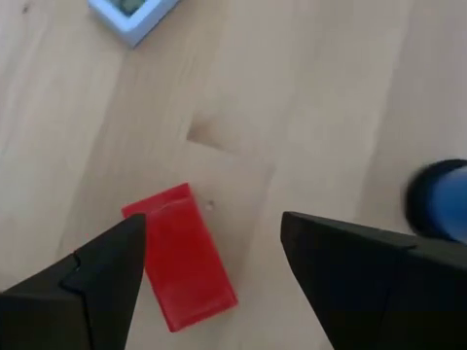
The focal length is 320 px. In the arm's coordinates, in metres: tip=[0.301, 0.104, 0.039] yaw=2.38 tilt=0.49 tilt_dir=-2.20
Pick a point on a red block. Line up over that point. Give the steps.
Red block: at (182, 255)
Going straight down, the gripper lands at: (216, 222)
Gap right in the picture ≈ -0.016 m
Gap up in the picture ≈ -0.014 m
Picture right, in the arm's axes = (cos(yaw), sin(yaw)) = (cos(2.38), sin(2.38)) = (-0.724, 0.690)
Picture up, in the arm's axes = (-sin(yaw), cos(yaw)) = (-0.690, -0.724)
Move = gap right × picture right + gap up × picture up = -0.016 × (-0.724, 0.690) + (-0.014) × (-0.690, -0.724) = (0.021, -0.001) m
New position = tip + move = (0.301, 0.104) + (0.021, -0.001) = (0.322, 0.103) m
Distance to move = √(0.021² + (-0.001)²) = 0.021 m
Lined up before moving (within 0.02 m)? 0.021 ≥ 0.02, so no
